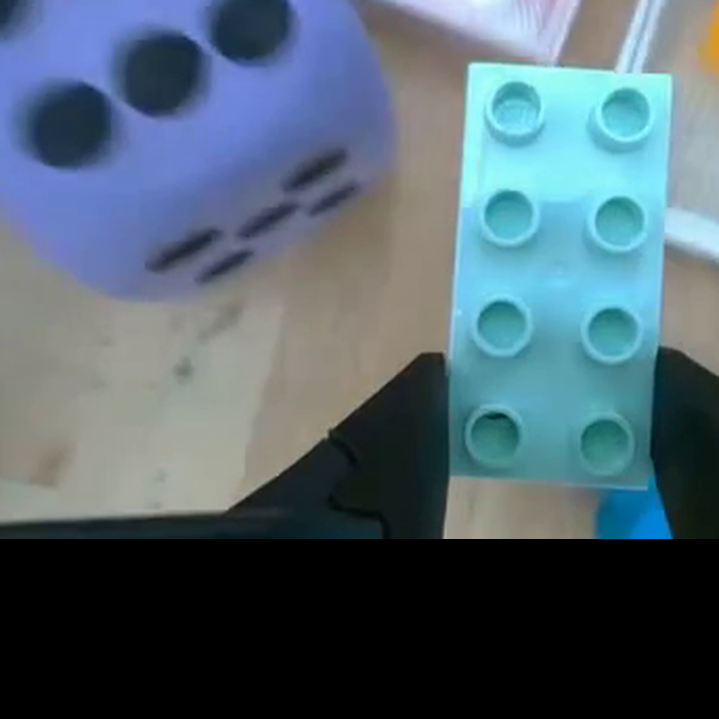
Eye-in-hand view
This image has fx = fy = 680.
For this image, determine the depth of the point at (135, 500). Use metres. About 0.203 m.
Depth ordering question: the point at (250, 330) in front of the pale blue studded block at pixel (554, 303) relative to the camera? No.
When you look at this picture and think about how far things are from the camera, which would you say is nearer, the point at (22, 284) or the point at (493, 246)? The point at (493, 246).
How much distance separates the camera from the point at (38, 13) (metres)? About 0.136 m.
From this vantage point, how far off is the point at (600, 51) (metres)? About 0.209 m.
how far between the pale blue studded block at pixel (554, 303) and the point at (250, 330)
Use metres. About 0.127 m.
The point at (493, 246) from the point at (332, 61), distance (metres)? About 0.059 m.
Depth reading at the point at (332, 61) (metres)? About 0.134 m.
